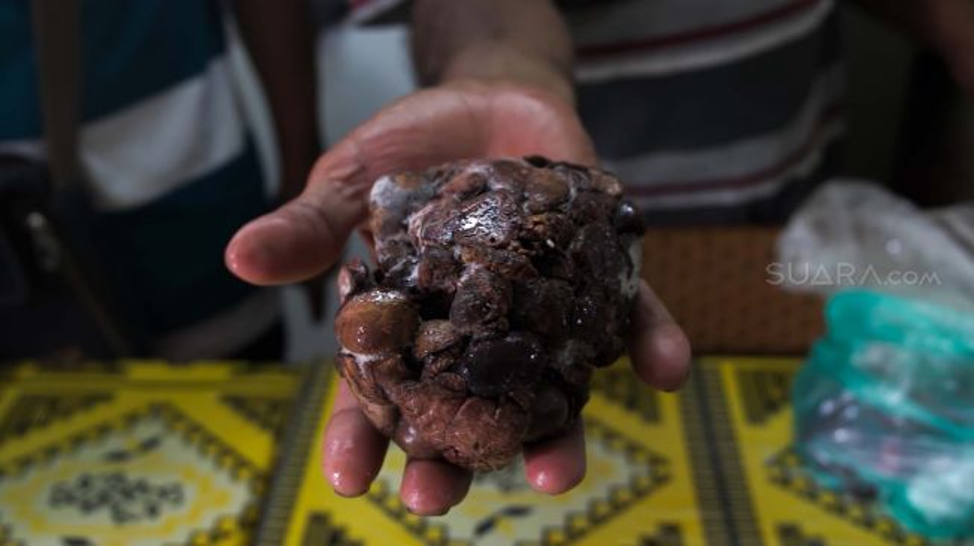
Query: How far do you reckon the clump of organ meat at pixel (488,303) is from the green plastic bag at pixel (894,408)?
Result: 0.263m
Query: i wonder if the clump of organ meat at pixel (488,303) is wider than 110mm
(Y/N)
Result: N
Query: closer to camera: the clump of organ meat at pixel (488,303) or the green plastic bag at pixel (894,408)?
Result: the clump of organ meat
